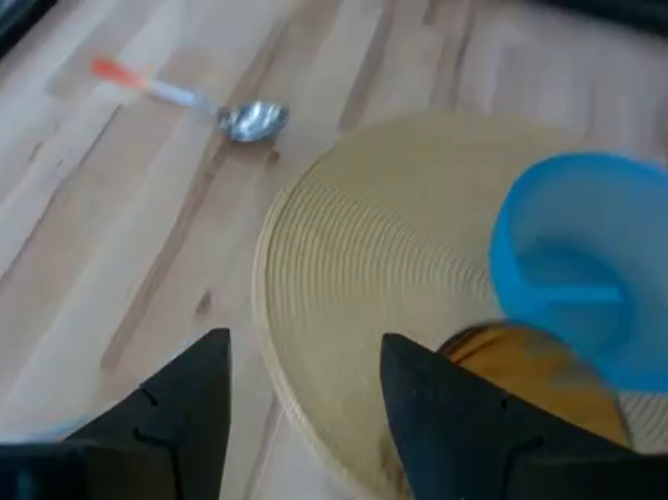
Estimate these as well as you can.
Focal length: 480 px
the utensil near [250, 122] L-R distance from jaws = Left: 2.7 cm
end effector tip to the blue bowl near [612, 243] distance = 35.4 cm
the utensil near [250, 122] vert. offset from the tool axis, wrist cam = Up: 3.4 cm
